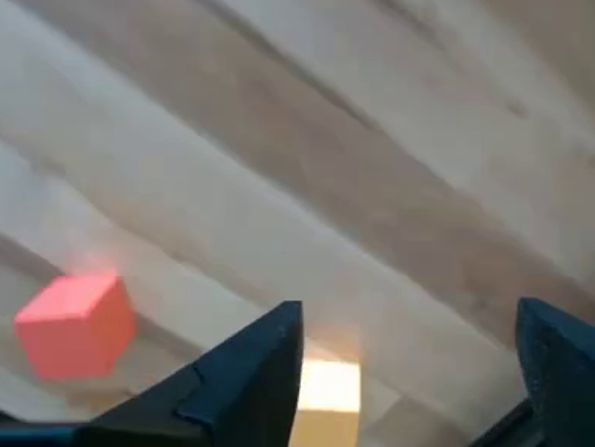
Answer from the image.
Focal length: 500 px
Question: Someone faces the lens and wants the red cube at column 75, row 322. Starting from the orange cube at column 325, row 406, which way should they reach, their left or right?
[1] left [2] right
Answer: 2

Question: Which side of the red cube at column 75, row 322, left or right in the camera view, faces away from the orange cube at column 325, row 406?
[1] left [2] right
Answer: 1

